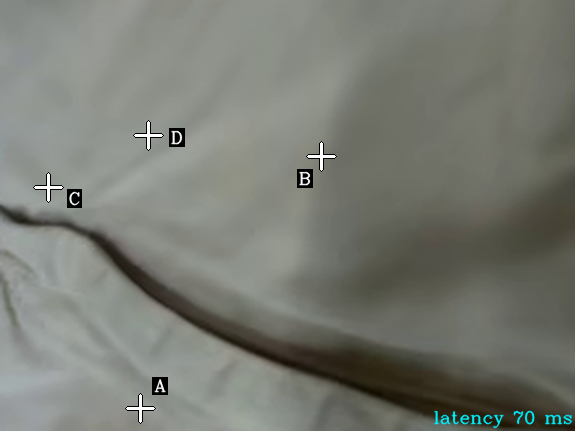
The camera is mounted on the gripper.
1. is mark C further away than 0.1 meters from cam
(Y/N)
Y.
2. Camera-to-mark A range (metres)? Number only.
0.22
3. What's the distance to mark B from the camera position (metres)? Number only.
0.17
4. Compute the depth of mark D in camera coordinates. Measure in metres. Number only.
0.19
